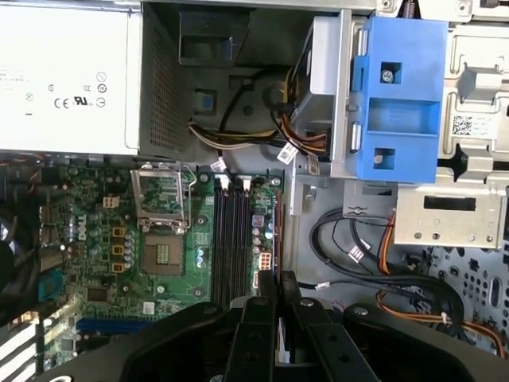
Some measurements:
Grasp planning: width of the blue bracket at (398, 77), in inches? 1.6 in
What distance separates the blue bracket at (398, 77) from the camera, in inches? 6.3 in
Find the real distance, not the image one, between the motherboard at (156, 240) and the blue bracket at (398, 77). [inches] 10.1 in
